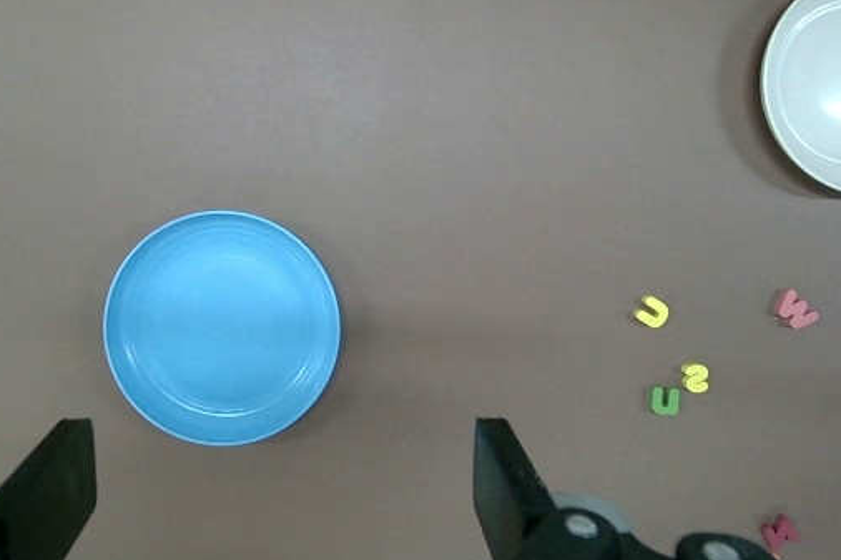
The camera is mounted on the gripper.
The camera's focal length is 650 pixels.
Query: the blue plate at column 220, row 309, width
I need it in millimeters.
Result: 199 mm
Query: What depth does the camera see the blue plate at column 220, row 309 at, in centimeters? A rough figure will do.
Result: 56 cm
